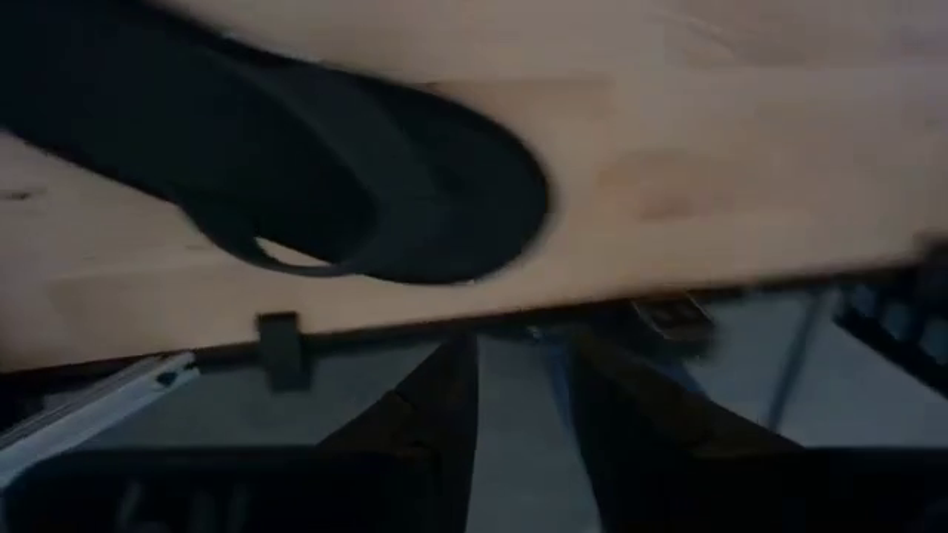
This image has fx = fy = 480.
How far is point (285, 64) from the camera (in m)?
0.213
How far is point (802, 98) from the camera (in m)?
0.314
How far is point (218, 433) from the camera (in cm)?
33.7
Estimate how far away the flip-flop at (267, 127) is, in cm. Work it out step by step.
Physical size ≈ 10.3 cm
Opposite edges: (228, 251), (289, 58)
Size in the image = sqrt((289 - 228)^2 + (251 - 58)^2) = 202 px
Distance from the camera = focal length * physical size / size in the image = 480 * 10.3 / 202 = 24.5 cm
